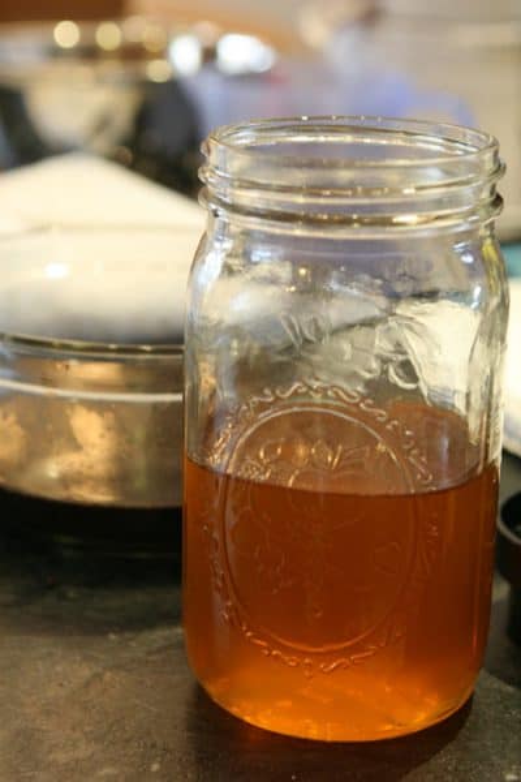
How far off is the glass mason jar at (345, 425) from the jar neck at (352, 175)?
82 mm
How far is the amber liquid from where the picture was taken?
578 mm
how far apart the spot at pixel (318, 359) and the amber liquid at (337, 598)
81 mm
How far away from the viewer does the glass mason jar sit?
598 mm
